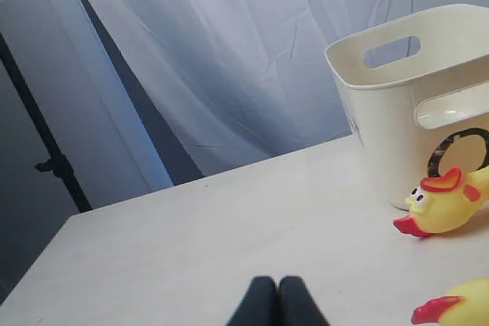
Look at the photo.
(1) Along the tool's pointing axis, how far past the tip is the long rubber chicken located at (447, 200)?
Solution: 26.7 cm.
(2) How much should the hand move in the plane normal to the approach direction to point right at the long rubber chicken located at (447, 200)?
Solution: 14.9 cm to the right, 7.9 cm down.
